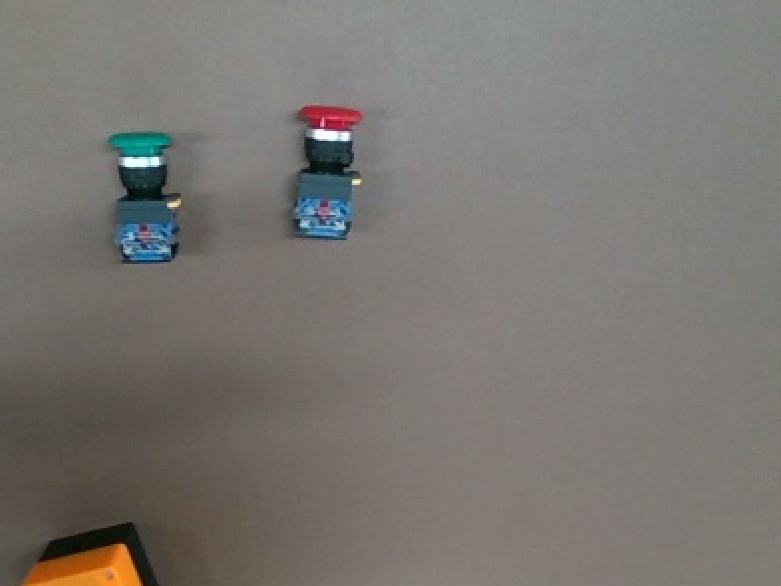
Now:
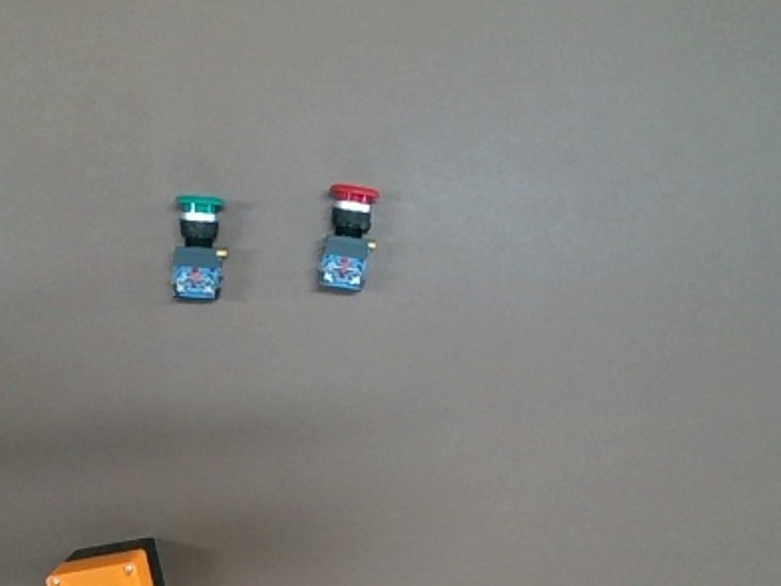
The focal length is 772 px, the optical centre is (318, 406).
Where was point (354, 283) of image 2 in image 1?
[338, 229]
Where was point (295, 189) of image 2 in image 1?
[257, 112]
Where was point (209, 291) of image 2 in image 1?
[163, 250]
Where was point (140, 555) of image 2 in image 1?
[120, 551]
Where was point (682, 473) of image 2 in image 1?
[719, 414]
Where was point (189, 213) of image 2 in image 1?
[129, 158]
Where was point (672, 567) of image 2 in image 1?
[704, 512]
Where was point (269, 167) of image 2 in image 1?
[221, 87]
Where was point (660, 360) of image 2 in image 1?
[699, 290]
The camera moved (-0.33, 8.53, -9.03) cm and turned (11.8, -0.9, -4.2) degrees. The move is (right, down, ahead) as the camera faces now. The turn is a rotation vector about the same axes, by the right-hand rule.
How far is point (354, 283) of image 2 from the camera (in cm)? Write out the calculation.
Same point in image 1: (338, 229)
Lens distortion: small
Without the rotation = (338, 229) rotated by (-11.8, 0.9, 4.2) degrees = (356, 393)
Shift in y = 393 - 283 = 110 px
Pixels from centre = 393 - 406 = -13 px
Depth = (focal length × move down - pixels from centre × move ahead) / shift = (772 × 8.53 - (-13) × (-9.03)) / 110 = (6585.16 - 117.39) / 110 = 6467.77 / 110 = 58.8 cm
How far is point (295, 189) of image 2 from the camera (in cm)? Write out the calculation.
Same point in image 1: (257, 112)
Lens distortion: small
Without the rotation = (257, 112) rotated by (-11.8, 0.9, 4.2) degrees = (287, 280)
Shift in y = 280 - 189 = 91 px
Pixels from centre = 280 - 406 = -126 px
Depth = (focal length × move down - pixels from centre × move ahead) / shift = (772 × 8.53 - (-126) × (-9.03)) / 91 = (6585.16 - 1137.78) / 91 = 5447.38 / 91 = 59.9 cm
